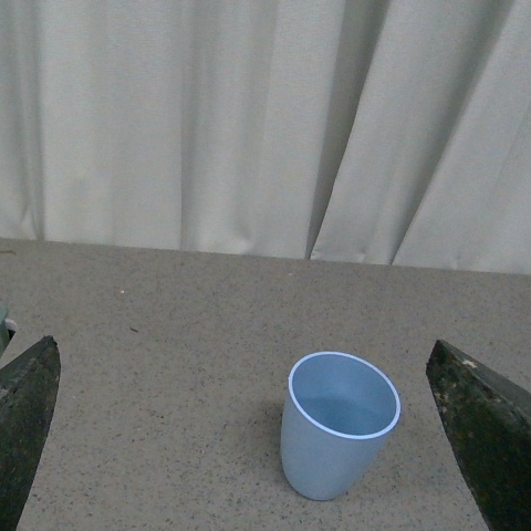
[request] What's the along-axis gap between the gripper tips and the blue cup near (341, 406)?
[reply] 182 mm
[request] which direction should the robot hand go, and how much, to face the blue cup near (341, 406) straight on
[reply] Right 108 mm / down 208 mm
